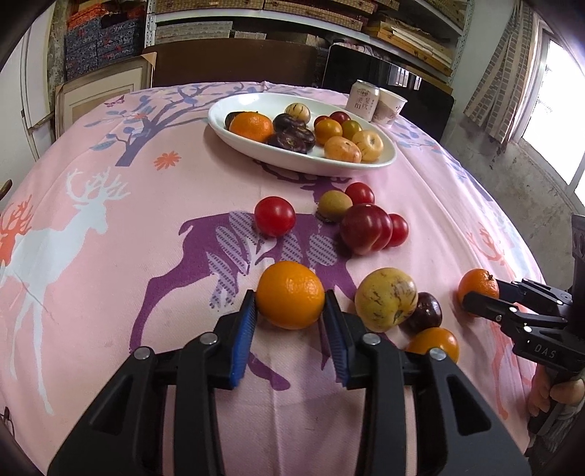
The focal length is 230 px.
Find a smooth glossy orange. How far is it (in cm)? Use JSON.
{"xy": [290, 294], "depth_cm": 10.5}
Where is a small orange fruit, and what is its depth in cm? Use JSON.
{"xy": [434, 342], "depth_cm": 10.3}
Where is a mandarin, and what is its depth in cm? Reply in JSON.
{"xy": [477, 289], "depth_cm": 14.0}
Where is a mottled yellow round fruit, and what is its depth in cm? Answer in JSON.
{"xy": [386, 298], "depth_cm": 11.4}
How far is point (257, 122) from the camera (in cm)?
20.6
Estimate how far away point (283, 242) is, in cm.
17.0
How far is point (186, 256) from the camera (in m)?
0.145
